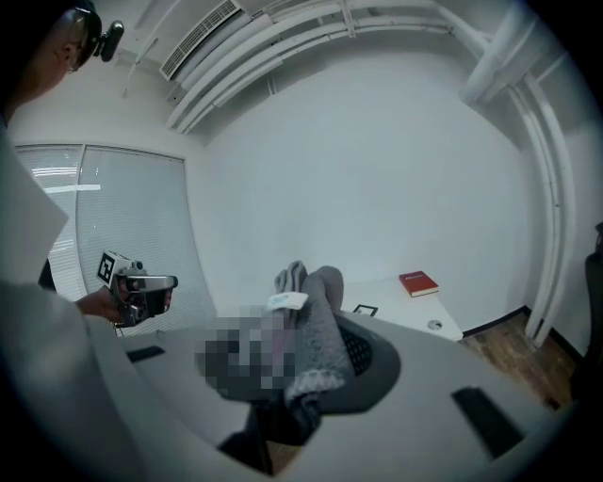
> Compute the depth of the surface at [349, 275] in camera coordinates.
102.2 cm
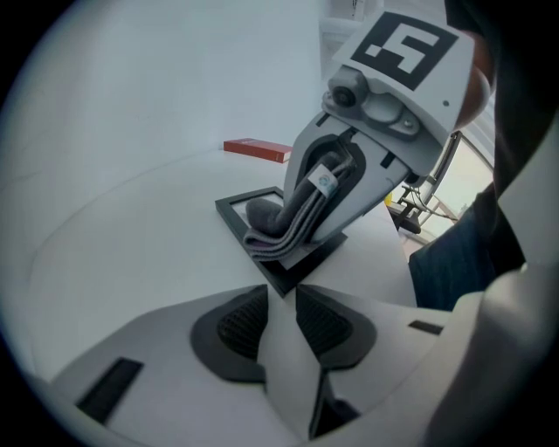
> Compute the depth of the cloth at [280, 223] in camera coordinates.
11.7 cm
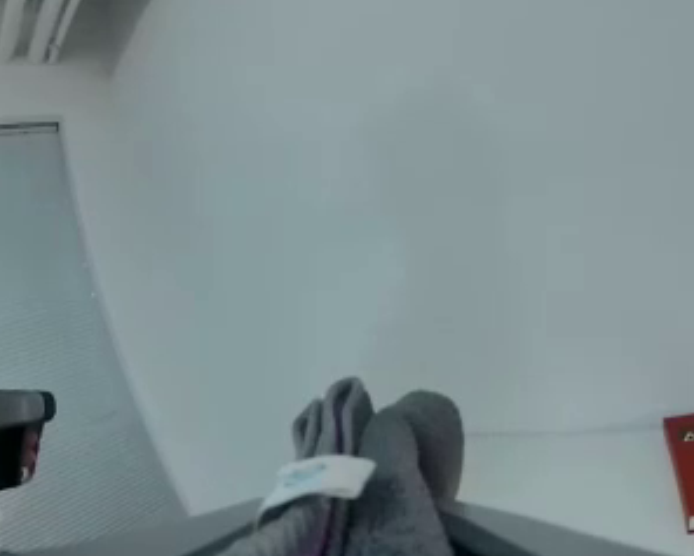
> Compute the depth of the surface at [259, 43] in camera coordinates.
90.2 cm
